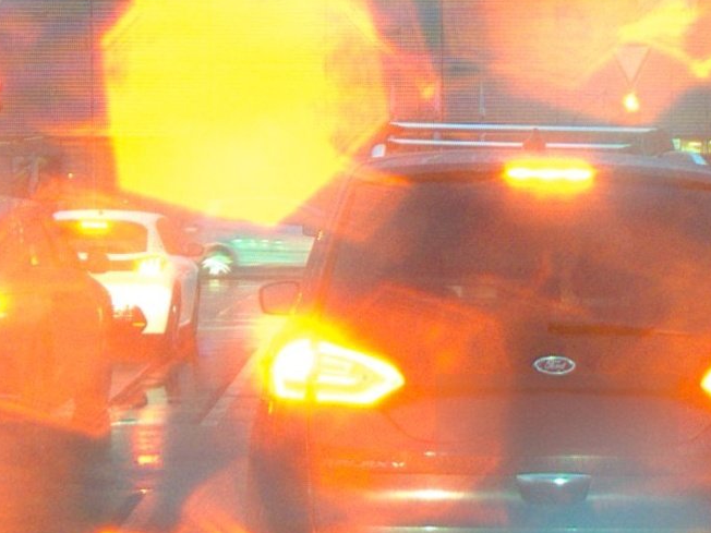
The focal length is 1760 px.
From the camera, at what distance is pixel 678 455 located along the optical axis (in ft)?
16.5

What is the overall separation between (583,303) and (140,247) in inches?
539

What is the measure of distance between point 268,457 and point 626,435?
1032 mm

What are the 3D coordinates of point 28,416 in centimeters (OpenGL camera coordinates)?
(-189, -83, -1055)

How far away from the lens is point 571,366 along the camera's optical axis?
16.7 ft

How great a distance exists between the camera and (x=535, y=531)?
16.4 feet

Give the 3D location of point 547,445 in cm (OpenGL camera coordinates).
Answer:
(55, -49, -503)

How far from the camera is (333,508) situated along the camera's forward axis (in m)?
5.10

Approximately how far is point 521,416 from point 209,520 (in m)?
0.92

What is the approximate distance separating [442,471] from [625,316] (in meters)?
0.68

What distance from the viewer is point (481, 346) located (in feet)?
16.6

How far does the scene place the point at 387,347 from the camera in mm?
5096

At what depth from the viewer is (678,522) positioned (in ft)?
16.4

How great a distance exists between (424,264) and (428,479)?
589 millimetres

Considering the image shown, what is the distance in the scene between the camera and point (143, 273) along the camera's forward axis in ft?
60.5

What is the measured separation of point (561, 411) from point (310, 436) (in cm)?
73

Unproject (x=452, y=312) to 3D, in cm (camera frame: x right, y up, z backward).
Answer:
(28, -13, -512)

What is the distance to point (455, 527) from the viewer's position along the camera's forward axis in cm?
505
